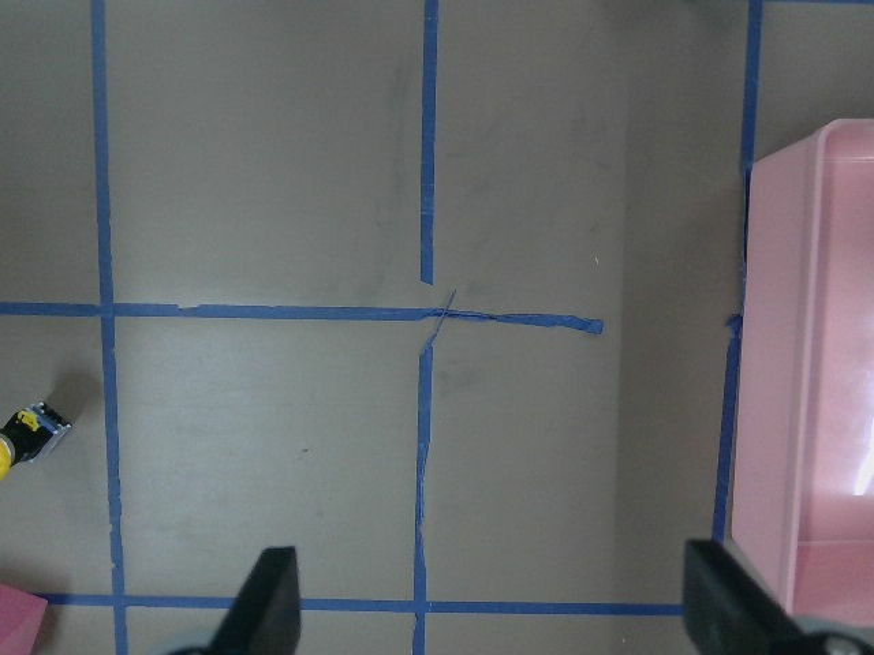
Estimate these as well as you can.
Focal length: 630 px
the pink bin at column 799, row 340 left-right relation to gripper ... Right.
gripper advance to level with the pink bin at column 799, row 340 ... 239 millimetres.
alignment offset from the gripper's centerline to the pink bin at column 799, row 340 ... 210 millimetres right; 27 millimetres up.
